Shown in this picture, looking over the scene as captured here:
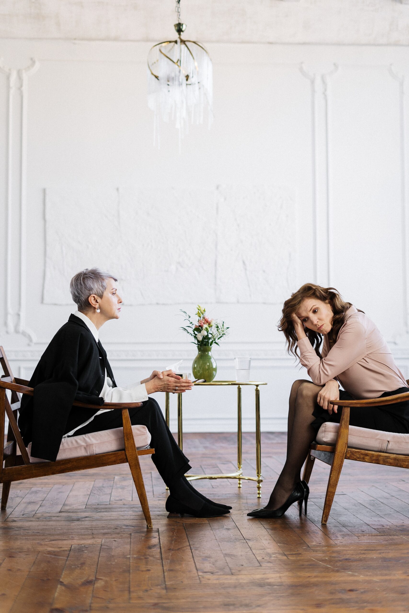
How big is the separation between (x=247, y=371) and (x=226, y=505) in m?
0.78

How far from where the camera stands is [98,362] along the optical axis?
2.72 metres

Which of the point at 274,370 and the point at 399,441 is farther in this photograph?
the point at 274,370

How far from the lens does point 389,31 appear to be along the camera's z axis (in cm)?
604

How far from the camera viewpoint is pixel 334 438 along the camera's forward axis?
2.61m

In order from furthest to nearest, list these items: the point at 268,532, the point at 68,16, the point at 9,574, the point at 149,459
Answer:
the point at 68,16, the point at 149,459, the point at 268,532, the point at 9,574

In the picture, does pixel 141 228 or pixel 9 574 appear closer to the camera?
pixel 9 574

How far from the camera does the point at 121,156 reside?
588 cm

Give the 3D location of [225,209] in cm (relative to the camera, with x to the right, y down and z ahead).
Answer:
(22, -104, 593)

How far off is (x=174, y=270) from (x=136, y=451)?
3459 millimetres

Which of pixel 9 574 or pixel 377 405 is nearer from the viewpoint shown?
pixel 9 574

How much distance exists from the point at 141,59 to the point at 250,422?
157 inches

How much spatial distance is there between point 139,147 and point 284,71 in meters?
1.80

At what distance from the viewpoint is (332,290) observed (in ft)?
10.1

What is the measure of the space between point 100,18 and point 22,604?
18.5 ft

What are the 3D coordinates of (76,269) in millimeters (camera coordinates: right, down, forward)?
(-1333, -384, 5781)

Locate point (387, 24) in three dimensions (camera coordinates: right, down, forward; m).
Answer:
(1.98, -3.06, 5.99)

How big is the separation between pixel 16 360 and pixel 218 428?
218cm

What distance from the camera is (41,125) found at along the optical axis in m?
5.84

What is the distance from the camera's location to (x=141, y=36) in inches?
231

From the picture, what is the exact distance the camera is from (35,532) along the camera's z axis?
2.48 metres

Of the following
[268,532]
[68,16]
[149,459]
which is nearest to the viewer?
[268,532]

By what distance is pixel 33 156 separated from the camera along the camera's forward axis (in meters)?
5.82
